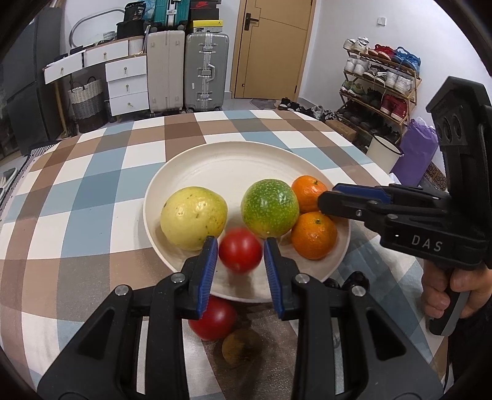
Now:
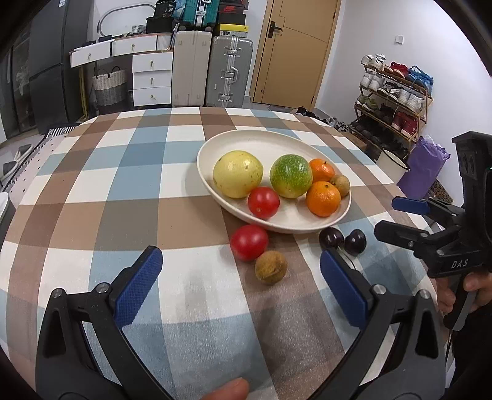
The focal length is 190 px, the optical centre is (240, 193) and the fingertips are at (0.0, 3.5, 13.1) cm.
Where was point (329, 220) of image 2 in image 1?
[323, 265]
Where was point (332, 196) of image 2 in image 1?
[326, 235]
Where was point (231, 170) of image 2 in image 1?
[178, 222]
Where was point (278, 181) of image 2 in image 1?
[251, 220]
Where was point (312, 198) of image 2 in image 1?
[299, 238]
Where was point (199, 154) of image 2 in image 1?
[148, 189]
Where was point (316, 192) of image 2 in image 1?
[304, 232]
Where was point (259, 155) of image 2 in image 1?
[225, 178]
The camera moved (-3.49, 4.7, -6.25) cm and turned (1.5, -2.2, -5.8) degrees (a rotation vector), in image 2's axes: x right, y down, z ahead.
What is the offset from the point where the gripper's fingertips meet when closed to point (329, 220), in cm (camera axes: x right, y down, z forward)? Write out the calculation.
Same point in image 1: (323, 265)
Lens distortion: too large to triangulate
Estimated depth ≈ 22.2 cm
Right of the camera ≈ 11.3 cm
Down from the camera ≈ 3.5 cm
Offset = (right, down, depth) − fingertips = (11.3, 3.5, 22.2) − (0.0, 3.5, 13.1) = (11.3, 0.0, 9.1) cm
Between the fingers? no
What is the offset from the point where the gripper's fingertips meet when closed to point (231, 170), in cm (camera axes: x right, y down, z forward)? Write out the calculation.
Same point in image 1: (178, 222)
Lens distortion: small
With the camera's turn undone = (178, 222) rotated by (-1.5, 2.2, 5.8) degrees = (183, 221)
Shift in y = 221 − 170 = 51 px
Pixels from centre = 221 − 193 = 28 px
Depth = (focal length × move down − pixels from centre × move ahead) ÷ shift = (190 × 4.7 − 28 × (-6.25)) ÷ 51 = (893 − (-175)) ÷ 51 = 1068 ÷ 51 = 20.9 cm
Right of the camera = (x − centre x) × depth ÷ focal length = (231 − 240) × 20.9 ÷ 190 = -1.0 cm
Down from the camera = (y − centre y) × depth ÷ focal length = (170 − 193) × 20.9 ÷ 190 = -2.5 cm
Offset = (right, down, depth) − fingertips = (-1.0, -2.5, 20.9) − (0.0, 3.5, 13.1) = (-1.0, -6.0, 7.8) cm
Between the fingers? no
